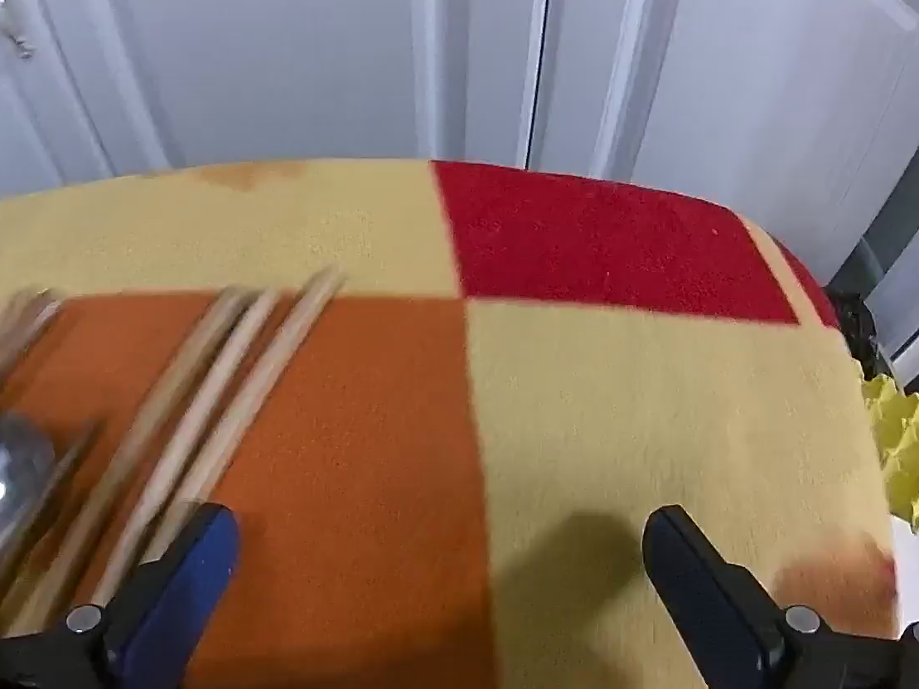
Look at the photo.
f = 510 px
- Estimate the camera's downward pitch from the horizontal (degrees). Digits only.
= 62
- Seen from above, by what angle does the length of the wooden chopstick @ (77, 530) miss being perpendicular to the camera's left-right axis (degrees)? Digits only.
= 24
